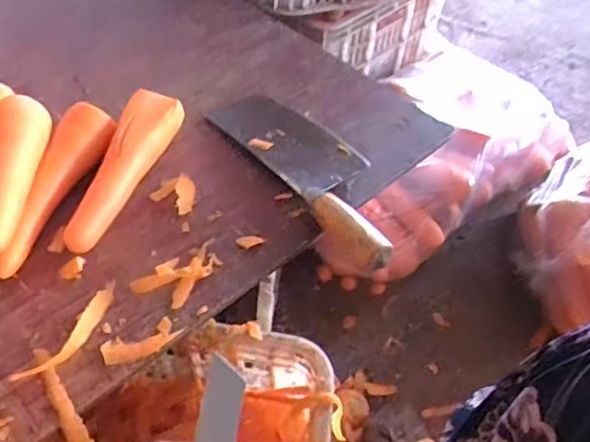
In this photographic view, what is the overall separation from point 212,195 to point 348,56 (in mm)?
506

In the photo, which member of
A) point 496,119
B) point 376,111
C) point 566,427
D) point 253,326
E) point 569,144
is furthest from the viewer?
point 569,144

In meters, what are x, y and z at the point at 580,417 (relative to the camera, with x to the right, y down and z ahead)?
(0.192, 0.132, 0.407)

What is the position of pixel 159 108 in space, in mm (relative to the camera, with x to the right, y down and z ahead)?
(-133, -111, 584)

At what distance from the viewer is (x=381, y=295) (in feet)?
2.938

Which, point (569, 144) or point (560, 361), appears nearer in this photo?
point (560, 361)

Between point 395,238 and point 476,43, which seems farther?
point 476,43

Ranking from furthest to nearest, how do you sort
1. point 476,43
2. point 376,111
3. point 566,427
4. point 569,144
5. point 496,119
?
point 476,43, point 569,144, point 496,119, point 376,111, point 566,427

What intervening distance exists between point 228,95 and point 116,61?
0.151 metres

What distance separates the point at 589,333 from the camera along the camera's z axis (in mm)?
447

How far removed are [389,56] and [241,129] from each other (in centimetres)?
53.0

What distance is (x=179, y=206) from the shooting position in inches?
22.11

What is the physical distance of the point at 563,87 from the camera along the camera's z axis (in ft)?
4.134

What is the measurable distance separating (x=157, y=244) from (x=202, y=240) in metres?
0.040

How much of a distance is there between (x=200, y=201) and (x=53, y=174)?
13.5cm

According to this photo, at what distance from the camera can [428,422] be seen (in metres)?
0.805

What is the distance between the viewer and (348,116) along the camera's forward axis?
65.2 centimetres

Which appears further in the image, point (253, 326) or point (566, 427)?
point (253, 326)

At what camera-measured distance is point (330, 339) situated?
89.3cm

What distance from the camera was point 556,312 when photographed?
0.869 m

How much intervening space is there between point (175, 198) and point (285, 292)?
378mm

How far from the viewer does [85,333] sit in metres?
0.472

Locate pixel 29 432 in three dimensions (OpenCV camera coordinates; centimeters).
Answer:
(-19.0, 15.2, 41.8)
